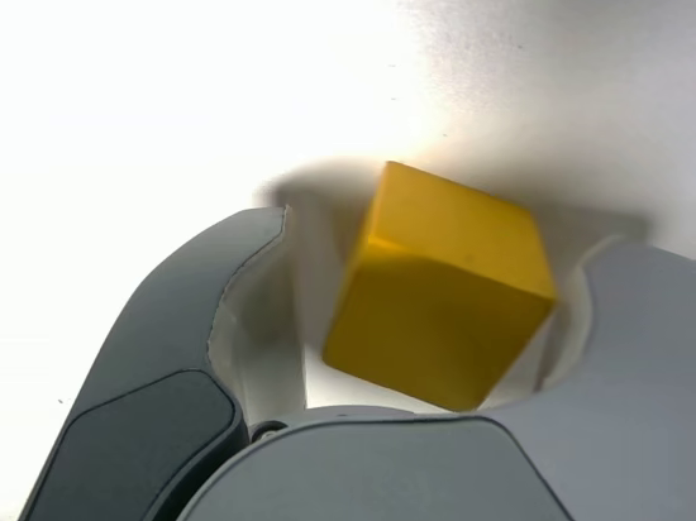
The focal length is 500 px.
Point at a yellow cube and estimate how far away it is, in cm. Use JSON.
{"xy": [442, 290], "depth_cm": 10.2}
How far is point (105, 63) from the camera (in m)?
0.137
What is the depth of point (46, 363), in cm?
22.7
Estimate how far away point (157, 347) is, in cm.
8.0
